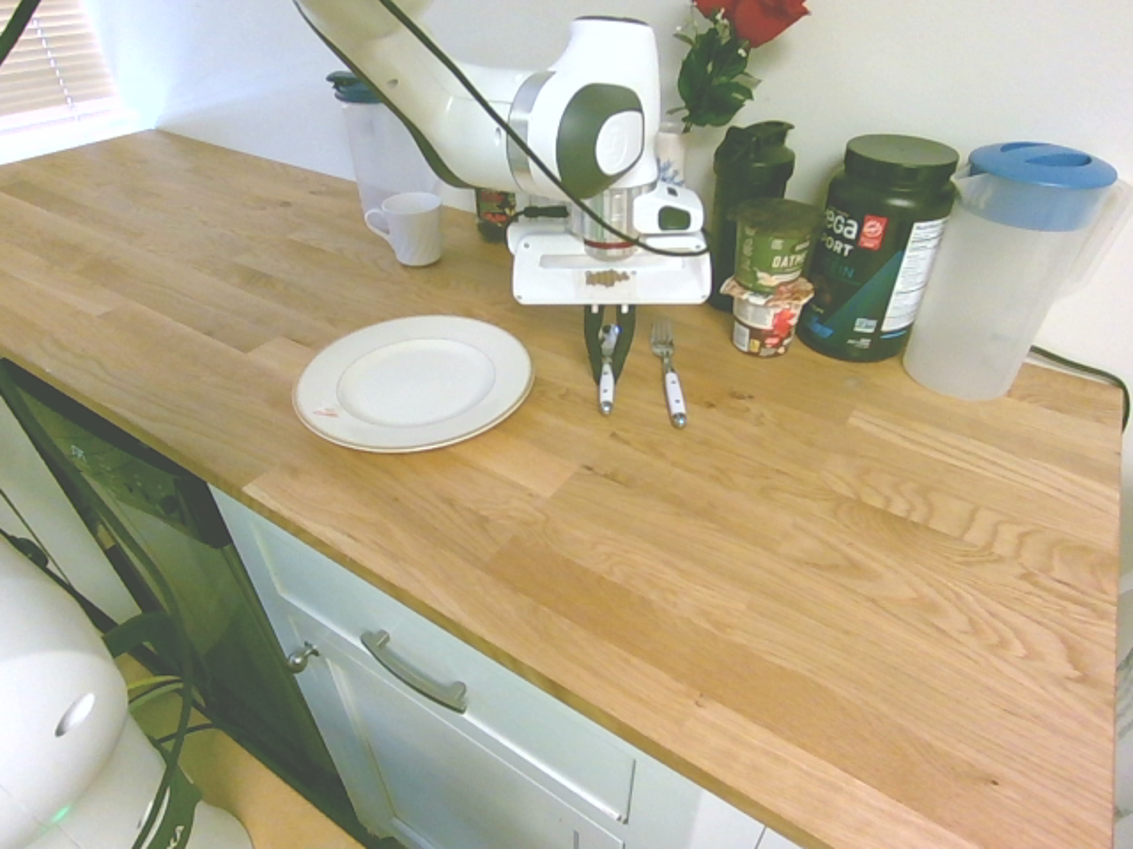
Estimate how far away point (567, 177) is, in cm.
52.4
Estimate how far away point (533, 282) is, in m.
0.69
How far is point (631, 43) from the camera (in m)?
0.55
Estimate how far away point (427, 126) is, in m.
0.55
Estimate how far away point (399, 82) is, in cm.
49.8
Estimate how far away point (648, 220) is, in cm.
63.0
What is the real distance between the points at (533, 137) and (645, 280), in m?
0.21
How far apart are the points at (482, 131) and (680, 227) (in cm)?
20.1
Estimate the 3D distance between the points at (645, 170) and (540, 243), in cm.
12.0
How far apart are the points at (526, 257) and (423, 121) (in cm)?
17.1
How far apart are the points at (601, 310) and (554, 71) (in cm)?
24.4
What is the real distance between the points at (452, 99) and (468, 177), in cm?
6.0
